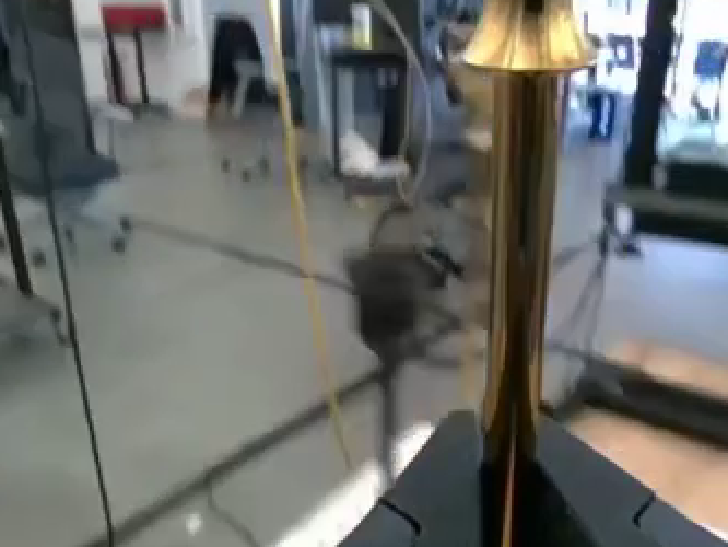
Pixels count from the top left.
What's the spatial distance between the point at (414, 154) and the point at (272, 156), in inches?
52.8 in
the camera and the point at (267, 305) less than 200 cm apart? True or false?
false
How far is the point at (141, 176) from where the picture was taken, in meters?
5.151 m
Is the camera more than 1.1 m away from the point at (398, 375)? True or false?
true
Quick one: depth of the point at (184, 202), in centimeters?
453.8 cm
